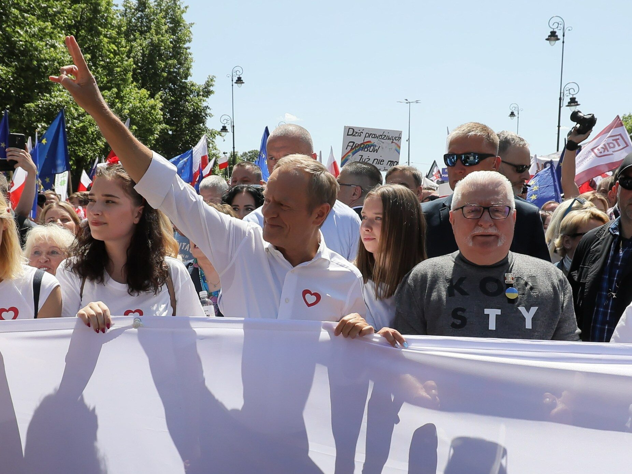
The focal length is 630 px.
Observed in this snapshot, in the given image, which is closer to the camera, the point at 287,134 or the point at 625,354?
the point at 625,354

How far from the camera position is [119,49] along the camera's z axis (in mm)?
29875

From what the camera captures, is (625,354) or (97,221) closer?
(625,354)

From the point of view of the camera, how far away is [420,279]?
8.85ft

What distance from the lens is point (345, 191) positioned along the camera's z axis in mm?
5922

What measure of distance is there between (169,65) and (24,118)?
18668mm

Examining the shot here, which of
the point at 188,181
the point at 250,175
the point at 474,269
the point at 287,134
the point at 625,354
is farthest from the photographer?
the point at 188,181

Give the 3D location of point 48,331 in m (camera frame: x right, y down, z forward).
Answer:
(-1.07, 0.38, 2.54)

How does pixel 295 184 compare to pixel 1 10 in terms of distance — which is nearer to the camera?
pixel 295 184

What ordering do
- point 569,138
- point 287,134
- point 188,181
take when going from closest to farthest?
point 287,134 → point 569,138 → point 188,181

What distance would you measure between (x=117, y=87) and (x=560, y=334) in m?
29.2

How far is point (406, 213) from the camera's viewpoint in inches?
129

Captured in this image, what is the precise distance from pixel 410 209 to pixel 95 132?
930 inches

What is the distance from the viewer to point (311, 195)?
102 inches

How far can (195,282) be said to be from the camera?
5.04 metres

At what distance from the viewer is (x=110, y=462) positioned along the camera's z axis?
2.42 metres

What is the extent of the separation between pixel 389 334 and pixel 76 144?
23.8m

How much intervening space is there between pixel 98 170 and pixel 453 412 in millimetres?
1983

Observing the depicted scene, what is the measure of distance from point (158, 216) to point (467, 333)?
1.67m

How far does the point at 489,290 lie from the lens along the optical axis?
2.61 metres

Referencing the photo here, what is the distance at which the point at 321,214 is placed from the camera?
265 centimetres

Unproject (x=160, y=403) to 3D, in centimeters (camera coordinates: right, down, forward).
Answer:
(-60, 64, 246)

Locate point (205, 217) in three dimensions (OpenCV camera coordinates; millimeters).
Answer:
(-429, -77, 2457)
